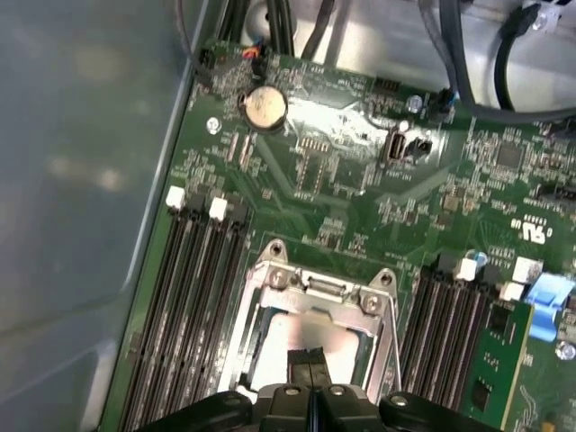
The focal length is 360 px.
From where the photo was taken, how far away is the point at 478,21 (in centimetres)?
19.2

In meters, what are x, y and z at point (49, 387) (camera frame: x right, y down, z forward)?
(-0.089, 0.063, 0.133)

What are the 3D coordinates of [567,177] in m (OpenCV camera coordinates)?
(0.139, -0.021, 0.174)

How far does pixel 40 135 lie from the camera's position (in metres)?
0.10

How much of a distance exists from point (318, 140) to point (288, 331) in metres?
0.09

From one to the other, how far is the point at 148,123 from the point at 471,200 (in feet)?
0.51

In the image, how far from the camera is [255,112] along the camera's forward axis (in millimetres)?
174

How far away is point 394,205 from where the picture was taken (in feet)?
0.58

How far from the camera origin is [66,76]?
9.8 centimetres

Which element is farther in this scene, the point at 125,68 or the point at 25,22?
the point at 125,68

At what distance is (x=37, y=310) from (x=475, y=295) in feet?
0.58

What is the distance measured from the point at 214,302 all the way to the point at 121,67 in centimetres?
11.0

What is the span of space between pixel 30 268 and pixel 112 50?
73 millimetres

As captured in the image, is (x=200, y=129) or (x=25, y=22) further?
(x=200, y=129)

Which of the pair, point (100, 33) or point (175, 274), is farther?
point (175, 274)

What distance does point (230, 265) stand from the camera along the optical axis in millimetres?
176

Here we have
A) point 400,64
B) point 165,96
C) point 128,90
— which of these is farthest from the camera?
point 400,64

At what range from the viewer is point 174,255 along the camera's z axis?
174 mm

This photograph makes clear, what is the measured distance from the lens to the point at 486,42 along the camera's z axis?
7.54 inches

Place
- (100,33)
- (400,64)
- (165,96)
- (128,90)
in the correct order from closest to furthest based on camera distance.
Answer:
(100,33), (128,90), (165,96), (400,64)

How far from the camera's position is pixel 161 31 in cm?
14.2

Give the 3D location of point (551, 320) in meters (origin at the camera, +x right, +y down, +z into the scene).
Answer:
(0.126, 0.048, 0.168)

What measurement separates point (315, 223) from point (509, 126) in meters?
0.11
